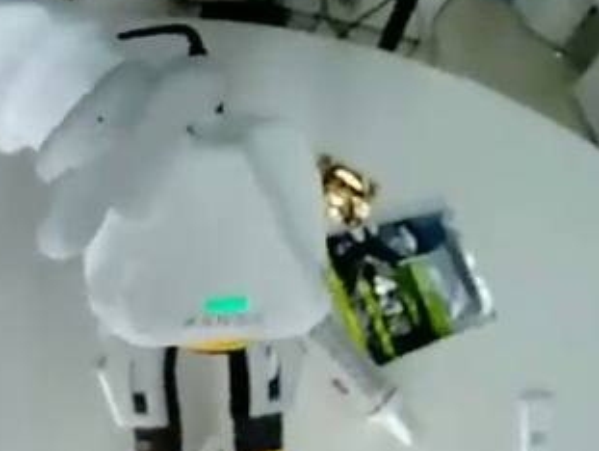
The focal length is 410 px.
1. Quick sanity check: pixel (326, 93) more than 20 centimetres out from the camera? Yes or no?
yes
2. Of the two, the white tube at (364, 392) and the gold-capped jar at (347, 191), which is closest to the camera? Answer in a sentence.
Of the gold-capped jar at (347, 191) and the white tube at (364, 392), the one nearer the lens is the white tube.
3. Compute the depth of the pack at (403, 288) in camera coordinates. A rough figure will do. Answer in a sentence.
From the viewpoint of this photo, the pack at (403, 288) is 35 centimetres away.
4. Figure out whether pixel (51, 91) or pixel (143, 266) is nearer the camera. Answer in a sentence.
When pixel (143, 266) and pixel (51, 91) are compared by distance to the camera, the closer is pixel (143, 266).
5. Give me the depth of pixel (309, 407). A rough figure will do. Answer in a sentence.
From the viewpoint of this photo, pixel (309, 407) is 28 centimetres away.
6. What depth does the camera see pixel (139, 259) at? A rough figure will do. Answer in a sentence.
Seen from the camera, pixel (139, 259) lies at a depth of 9 centimetres.
